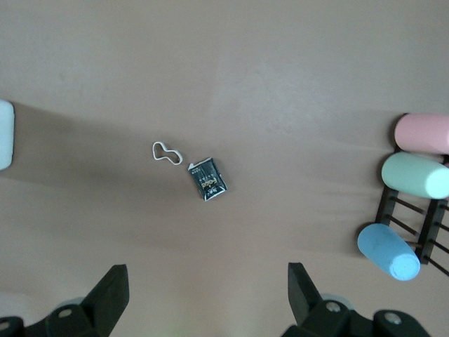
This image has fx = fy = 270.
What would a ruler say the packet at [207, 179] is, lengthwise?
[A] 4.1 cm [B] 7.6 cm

[B]

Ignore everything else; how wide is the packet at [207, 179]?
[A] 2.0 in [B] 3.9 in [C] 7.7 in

[A]

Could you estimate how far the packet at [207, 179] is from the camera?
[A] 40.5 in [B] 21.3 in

[B]

